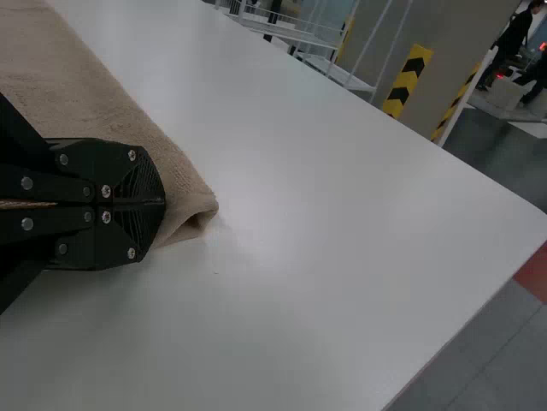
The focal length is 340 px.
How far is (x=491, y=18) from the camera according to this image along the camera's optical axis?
2174 mm

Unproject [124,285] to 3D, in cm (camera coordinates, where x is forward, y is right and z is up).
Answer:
(16.5, -7.5, -4.0)

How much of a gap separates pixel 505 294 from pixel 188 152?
194.3 centimetres

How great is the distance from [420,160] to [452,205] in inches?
3.67

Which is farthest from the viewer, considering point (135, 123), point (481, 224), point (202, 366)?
point (481, 224)

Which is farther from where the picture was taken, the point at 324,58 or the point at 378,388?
the point at 324,58

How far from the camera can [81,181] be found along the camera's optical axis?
0.13 metres

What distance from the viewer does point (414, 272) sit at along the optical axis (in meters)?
0.24

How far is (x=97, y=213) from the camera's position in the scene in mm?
132

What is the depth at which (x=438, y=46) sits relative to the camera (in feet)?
6.75

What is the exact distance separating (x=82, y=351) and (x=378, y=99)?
241.8 centimetres

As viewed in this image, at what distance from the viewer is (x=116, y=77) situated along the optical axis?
358 mm

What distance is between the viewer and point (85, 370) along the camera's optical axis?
13.1cm

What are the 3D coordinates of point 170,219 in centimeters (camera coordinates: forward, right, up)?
(19.9, -6.3, -1.0)

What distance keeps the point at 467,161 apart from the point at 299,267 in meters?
3.60

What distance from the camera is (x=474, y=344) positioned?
4.461 feet

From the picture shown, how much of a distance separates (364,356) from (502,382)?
1469 mm

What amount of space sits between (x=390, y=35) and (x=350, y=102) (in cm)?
194.1

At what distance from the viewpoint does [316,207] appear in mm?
273

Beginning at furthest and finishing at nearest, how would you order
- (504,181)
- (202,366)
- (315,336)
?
(504,181)
(315,336)
(202,366)

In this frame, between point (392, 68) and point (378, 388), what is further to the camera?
point (392, 68)

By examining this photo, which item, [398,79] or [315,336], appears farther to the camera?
[398,79]

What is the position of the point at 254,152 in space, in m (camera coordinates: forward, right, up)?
(0.314, -0.021, 0.047)
